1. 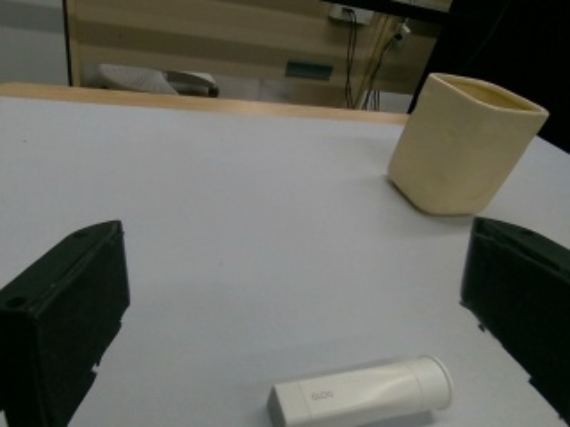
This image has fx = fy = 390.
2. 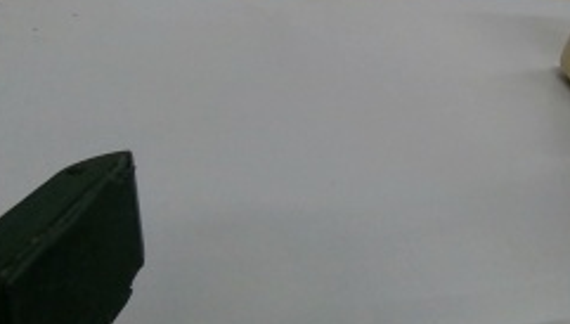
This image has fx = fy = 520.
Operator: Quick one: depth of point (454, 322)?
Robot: Approximately 202 millimetres.
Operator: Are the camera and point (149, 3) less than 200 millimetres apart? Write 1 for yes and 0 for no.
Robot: 0
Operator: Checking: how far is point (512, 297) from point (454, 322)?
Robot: Approximately 32 millimetres.
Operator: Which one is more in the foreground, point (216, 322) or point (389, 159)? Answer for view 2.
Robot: Point (216, 322).
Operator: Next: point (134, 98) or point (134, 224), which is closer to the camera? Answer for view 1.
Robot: Point (134, 224).
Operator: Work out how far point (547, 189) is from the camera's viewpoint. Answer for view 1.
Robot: Approximately 505 millimetres.
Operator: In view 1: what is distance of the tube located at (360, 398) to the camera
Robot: Approximately 181 millimetres.
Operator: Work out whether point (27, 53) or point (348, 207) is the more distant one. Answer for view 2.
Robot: Point (27, 53).
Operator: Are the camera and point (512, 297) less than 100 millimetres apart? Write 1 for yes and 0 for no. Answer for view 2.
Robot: 0
